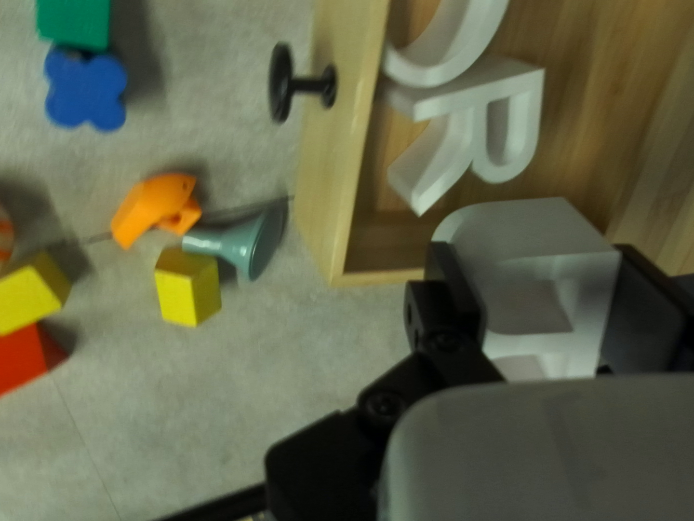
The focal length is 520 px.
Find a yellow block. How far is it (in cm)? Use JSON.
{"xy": [187, 286], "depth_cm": 33.1}
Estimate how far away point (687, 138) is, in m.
0.237
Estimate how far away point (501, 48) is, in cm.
26.2
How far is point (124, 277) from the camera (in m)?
0.356
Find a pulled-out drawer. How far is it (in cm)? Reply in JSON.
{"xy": [325, 183], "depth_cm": 22.7}
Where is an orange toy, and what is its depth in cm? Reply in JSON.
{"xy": [155, 208], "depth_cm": 30.9}
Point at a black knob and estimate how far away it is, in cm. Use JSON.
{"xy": [281, 84], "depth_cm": 20.0}
